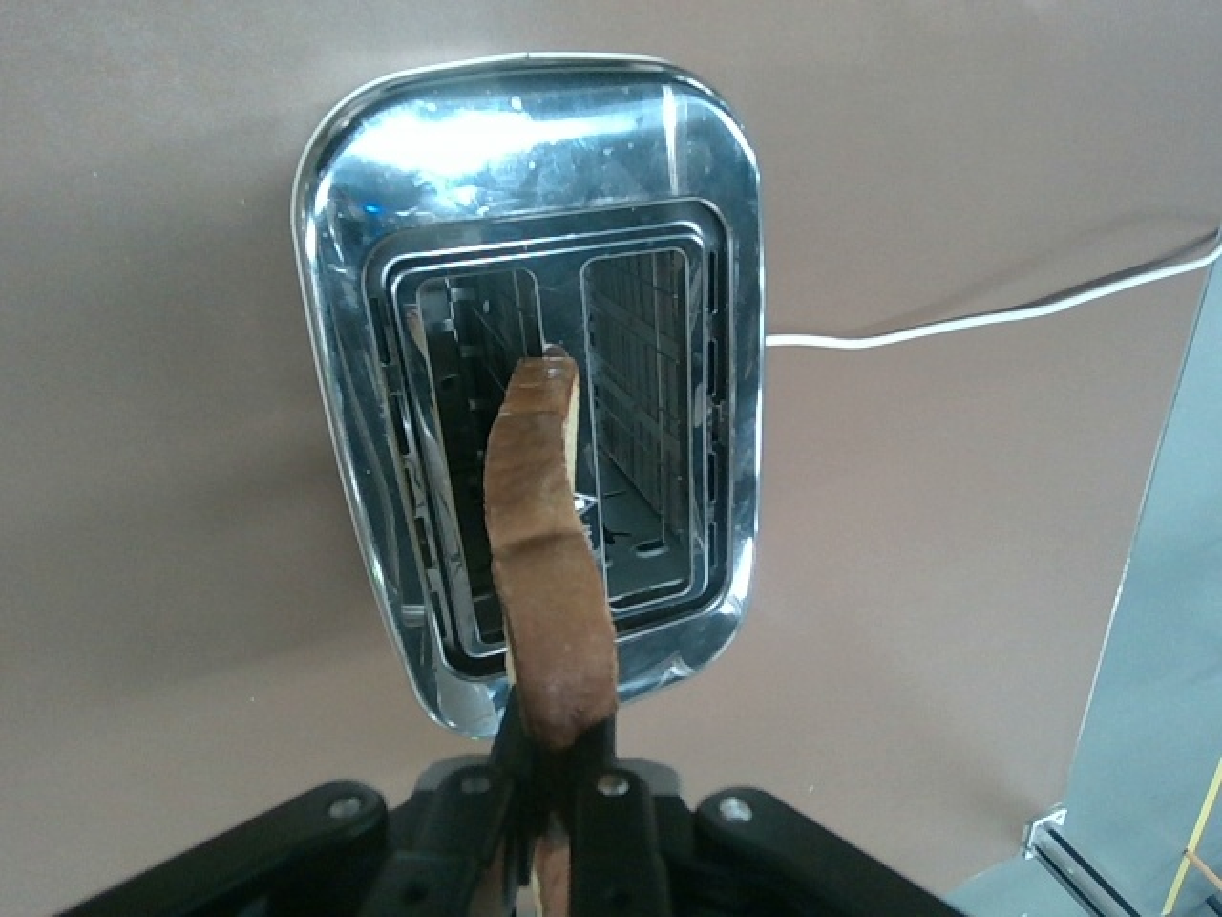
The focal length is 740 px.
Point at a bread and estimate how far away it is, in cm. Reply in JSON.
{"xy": [545, 572], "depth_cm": 14.2}
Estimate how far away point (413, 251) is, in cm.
21.5
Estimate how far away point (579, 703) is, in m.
0.135
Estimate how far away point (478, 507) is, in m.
0.259
